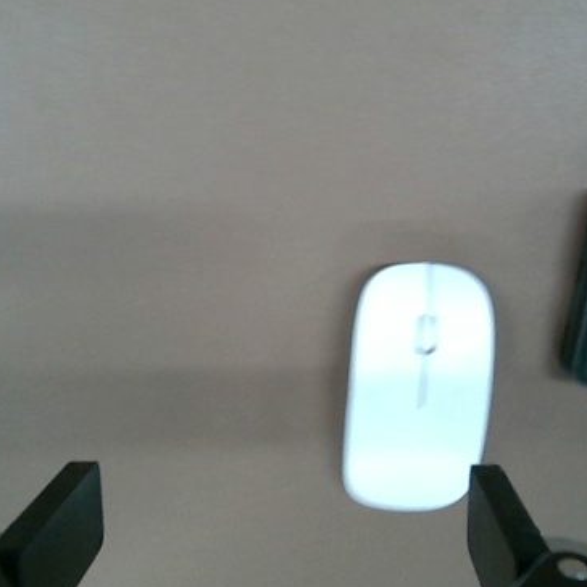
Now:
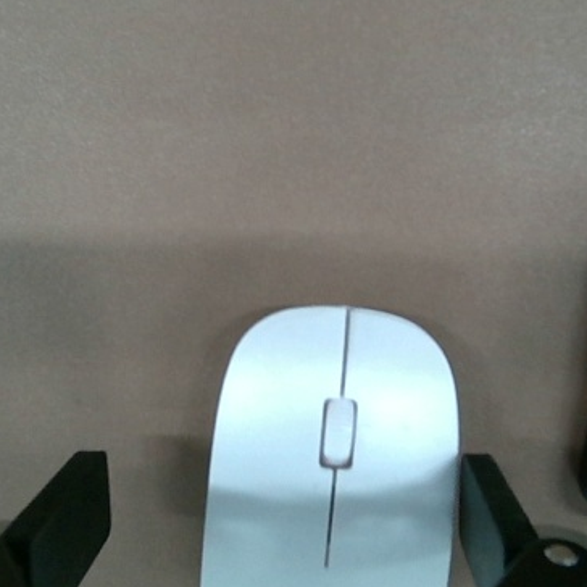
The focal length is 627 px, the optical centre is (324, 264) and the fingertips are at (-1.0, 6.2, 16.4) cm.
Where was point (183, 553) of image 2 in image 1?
[321, 421]
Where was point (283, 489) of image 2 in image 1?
[396, 366]
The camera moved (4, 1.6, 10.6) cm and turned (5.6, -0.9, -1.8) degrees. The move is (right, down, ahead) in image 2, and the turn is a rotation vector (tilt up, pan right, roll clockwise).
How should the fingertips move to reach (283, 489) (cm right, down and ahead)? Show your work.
Same point in image 1: (396, 366)
Lens distortion: small
Without the rotation = (396, 366) rotated by (-5.6, 0.9, 1.8) degrees = (403, 433)
Parallax in x = 403 - 283 = 120 px
Pixels from centre = 403 - 324 = 79 px
Depth = (focal length * move right - pixels from centre * move ahead) / parallax = (627 * 4 - 79 * 10.6) / 120 = (2508 - 837.4) / 120 = 1670.6 / 120 = 13.9 cm
Right of the camera = (x - centre x) * depth / focal length = (283 - 324) * 13.9 / 627 = -0.9 cm
Down from the camera = (y - centre y) * depth / focal length = (489 - 264) * 13.9 / 627 = 5.0 cm
Offset = (right, down, depth) - fingertips = (-0.9, 5.0, 13.9) - (-1.0, 6.2, 16.4) = (0.1, -1.2, -2.5) cm
Between the fingers? maybe
